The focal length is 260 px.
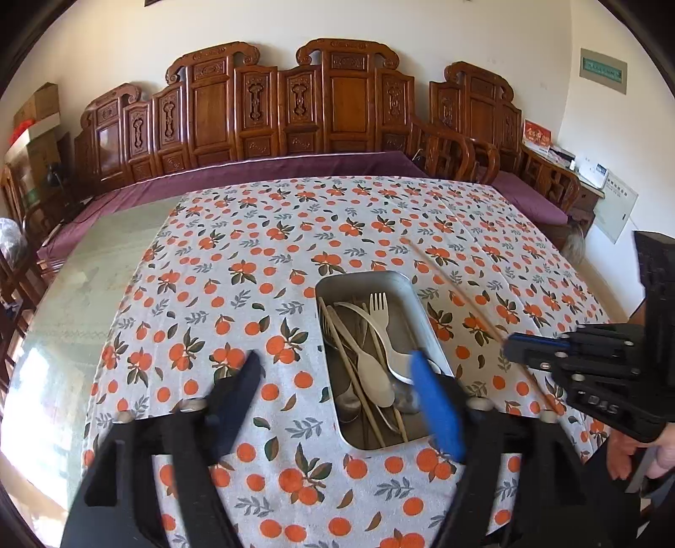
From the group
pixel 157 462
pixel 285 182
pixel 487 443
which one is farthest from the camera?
pixel 285 182

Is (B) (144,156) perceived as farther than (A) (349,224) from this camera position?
Yes

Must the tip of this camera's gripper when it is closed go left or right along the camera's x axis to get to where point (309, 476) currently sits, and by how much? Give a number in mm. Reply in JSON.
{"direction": "left", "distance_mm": 27}

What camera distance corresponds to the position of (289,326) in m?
0.33

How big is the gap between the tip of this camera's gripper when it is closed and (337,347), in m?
0.16

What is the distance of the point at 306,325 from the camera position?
1.097 ft

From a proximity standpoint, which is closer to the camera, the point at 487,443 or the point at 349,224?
the point at 487,443

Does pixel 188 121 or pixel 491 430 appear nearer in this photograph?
pixel 491 430

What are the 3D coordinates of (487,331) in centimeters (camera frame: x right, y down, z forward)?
(22.0, 6.5, 33.2)

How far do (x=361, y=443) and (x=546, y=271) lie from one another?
0.53m

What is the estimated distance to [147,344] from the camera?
29.3 centimetres

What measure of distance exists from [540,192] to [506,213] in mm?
938

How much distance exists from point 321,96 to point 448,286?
45.79 inches

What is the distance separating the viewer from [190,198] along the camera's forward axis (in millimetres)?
599

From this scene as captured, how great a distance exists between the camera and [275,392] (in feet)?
0.88

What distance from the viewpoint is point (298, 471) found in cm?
20.7

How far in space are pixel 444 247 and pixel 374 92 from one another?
1.07 metres

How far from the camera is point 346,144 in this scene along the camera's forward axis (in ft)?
3.87

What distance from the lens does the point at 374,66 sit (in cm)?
95.4

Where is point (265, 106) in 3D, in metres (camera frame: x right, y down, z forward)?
(-0.351, -0.890, 1.021)

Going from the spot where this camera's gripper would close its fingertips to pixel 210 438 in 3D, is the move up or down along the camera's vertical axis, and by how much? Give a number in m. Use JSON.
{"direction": "down", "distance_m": 0.019}

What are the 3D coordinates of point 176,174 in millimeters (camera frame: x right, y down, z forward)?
(-821, -574, 1051)

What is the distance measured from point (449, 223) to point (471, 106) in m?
1.18

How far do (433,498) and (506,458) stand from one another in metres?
0.10

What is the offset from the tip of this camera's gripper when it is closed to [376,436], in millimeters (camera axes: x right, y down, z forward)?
(41, 120, 105)

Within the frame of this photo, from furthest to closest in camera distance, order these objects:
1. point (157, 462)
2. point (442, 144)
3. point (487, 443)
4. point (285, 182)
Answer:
1. point (442, 144)
2. point (285, 182)
3. point (157, 462)
4. point (487, 443)
